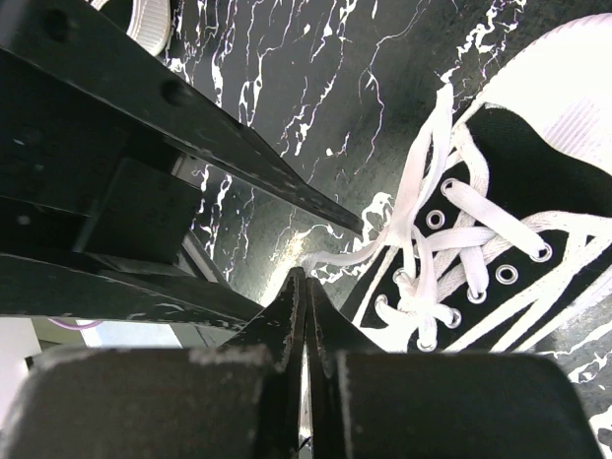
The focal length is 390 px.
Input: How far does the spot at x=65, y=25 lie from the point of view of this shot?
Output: 9.9 centimetres
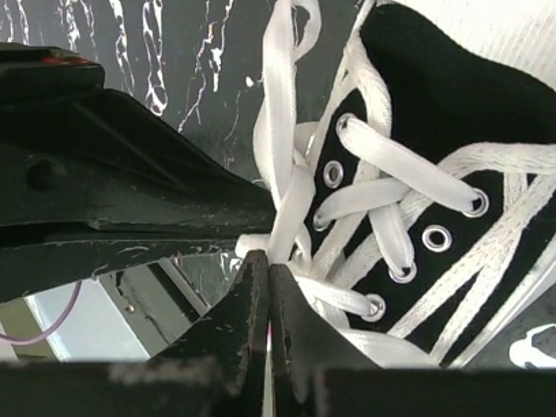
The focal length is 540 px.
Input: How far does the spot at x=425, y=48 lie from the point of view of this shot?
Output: 15.5 centimetres
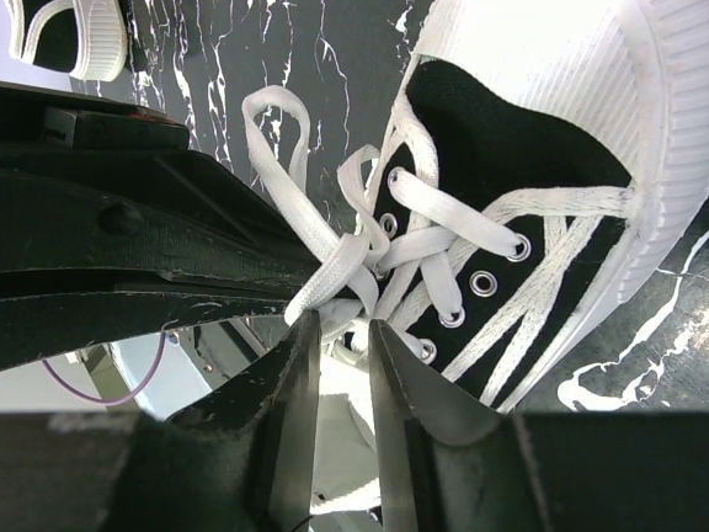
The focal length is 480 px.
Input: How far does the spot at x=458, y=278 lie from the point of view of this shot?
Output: 15.6 centimetres
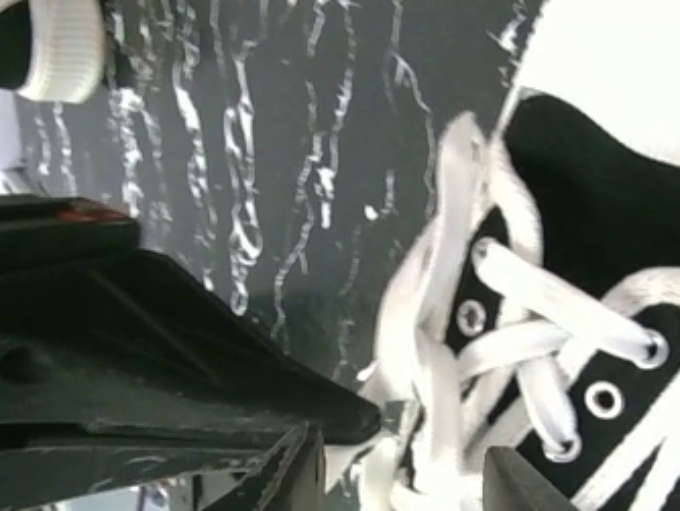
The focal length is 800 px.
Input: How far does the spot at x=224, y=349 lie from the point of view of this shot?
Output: 20.4 centimetres
